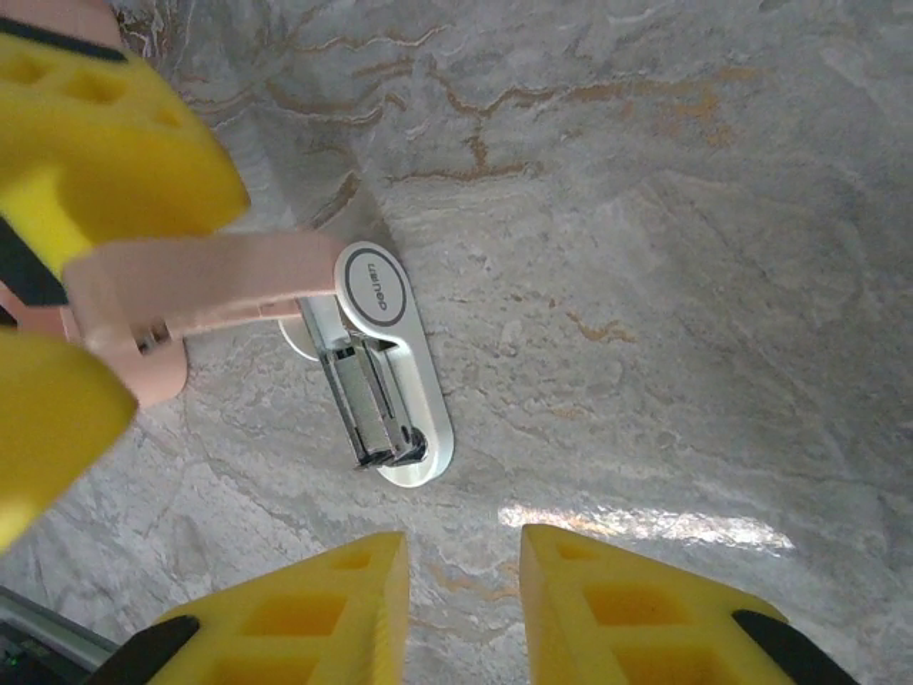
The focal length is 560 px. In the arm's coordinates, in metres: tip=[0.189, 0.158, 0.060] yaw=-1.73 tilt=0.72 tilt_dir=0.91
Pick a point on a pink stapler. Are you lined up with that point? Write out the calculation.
Pink stapler: pixel (214, 281)
Going straight down, the gripper lands at: (586, 472)
Offset right in the image ≈ -0.053 m
Offset up in the image ≈ 0.046 m
Image right, in the arm's axes = (cos(yaw), sin(yaw)) = (cos(-1.73), sin(-1.73)) = (-0.159, -0.987)
Image up, in the arm's axes = (-sin(yaw), cos(yaw)) = (0.987, -0.159)
Move = offset right × image right + offset up × image up = -0.053 × (-0.159, -0.987) + 0.046 × (0.987, -0.159) = (0.054, 0.045) m
Goal = tip + move = (0.189, 0.158) + (0.054, 0.045) = (0.243, 0.203) m
Distance to move = √(0.054² + 0.045²) = 0.070 m
Lined up (within 0.02 m)? 0.070 ≥ 0.02, so no
